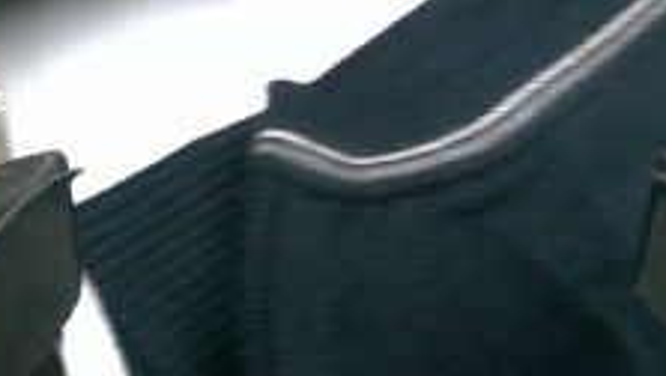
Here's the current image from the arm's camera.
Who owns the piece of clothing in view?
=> Can't tell from the photo
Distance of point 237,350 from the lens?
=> In camera coordinates, point 237,350 has a depth of 5.1 inches.
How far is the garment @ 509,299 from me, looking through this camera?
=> Along the camera's viewing axis, the garment @ 509,299 is 5.2 inches out.
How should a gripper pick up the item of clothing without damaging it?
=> Pinch a fold of the fabric gently and lift slowly so the knit doesn't snag or stretch.
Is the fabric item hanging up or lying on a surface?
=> Lying on a surface
